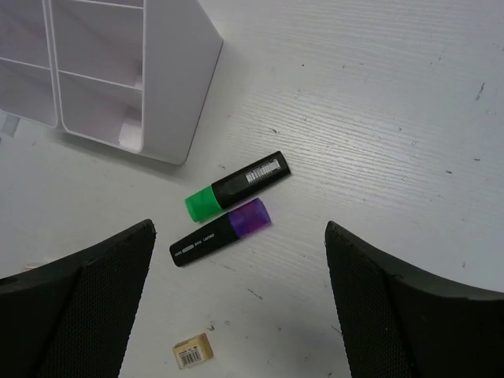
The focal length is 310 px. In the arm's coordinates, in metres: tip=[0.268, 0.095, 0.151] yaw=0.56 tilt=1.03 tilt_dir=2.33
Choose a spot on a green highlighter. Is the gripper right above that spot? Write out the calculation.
Green highlighter: pixel (236, 187)
Where the gripper would land: (292, 228)
Offset right in the image ≈ -0.049 m
Offset up in the image ≈ 0.039 m
Image right, in the arm's axes = (cos(yaw), sin(yaw)) = (cos(0.56), sin(0.56)) = (0.847, 0.531)
Image up, in the arm's axes = (-sin(yaw), cos(yaw)) = (-0.531, 0.847)
Move = offset right × image right + offset up × image up = -0.049 × (0.847, 0.531) + 0.039 × (-0.531, 0.847) = (-0.062, 0.007) m
Target = tip + move = (0.268, 0.095) + (-0.062, 0.007) = (0.206, 0.102) m
Length of the move = √((-0.062)² + 0.007²) = 0.062 m
Lined up (within 0.02 m)? 0.062 ≥ 0.02, so no
